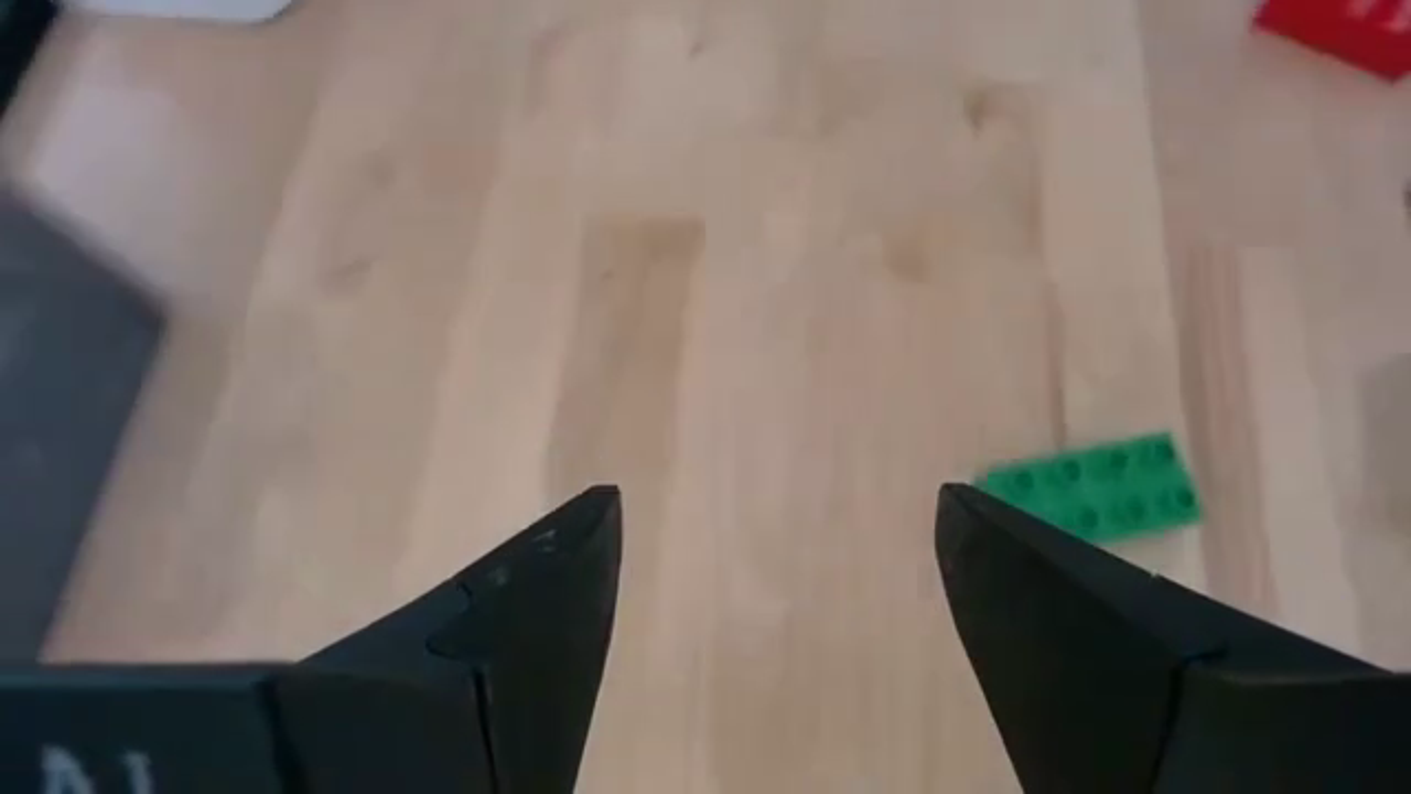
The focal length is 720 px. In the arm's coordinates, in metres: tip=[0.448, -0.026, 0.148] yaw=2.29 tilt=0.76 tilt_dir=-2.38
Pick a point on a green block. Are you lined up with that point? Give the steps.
Green block: at (1110, 492)
Spot straight below the gripper: (760, 628)
Gap right in the picture ≈ 0.114 m
Gap up in the picture ≈ 0.039 m
Picture right, in the arm's axes = (cos(yaw), sin(yaw)) = (cos(2.29), sin(2.29)) = (-0.659, 0.752)
Picture up, in the arm's axes = (-sin(yaw), cos(yaw)) = (-0.752, -0.659)
Move = gap right × picture right + gap up × picture up = 0.114 × (-0.659, 0.752) + 0.039 × (-0.752, -0.659) = (-0.104, 0.060) m
Goal = tip + move = (0.448, -0.026) + (-0.104, 0.060) = (0.344, 0.034) m
Length of the move = √((-0.104)² + 0.060²) = 0.120 m
Lined up (within 0.02 m)? 0.120 ≥ 0.02, so no
